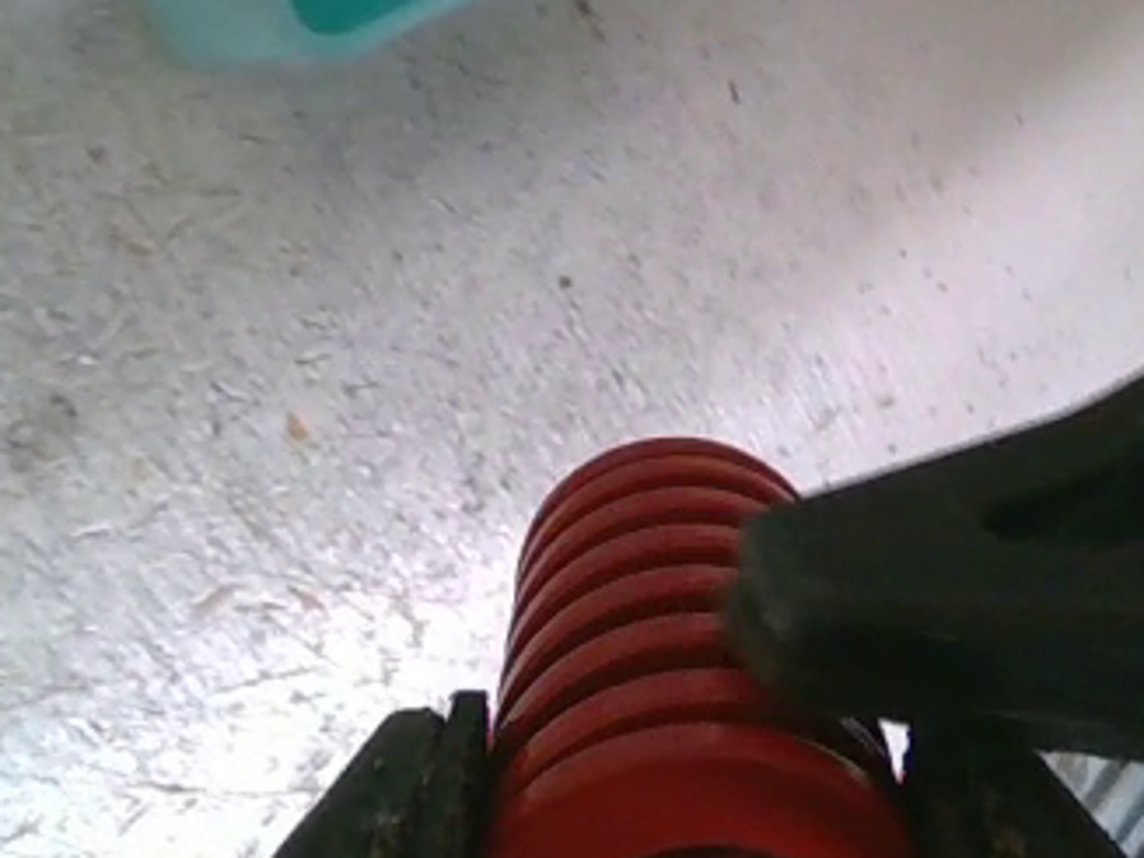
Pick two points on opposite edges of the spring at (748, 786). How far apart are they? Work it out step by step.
Physical size ≈ 2.5 cm
Edges: (495, 786), (893, 786)
Apparent size = 893 - 495 = 398 px
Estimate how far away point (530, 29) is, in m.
0.300
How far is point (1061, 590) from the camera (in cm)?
8.7
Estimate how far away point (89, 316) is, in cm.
24.6
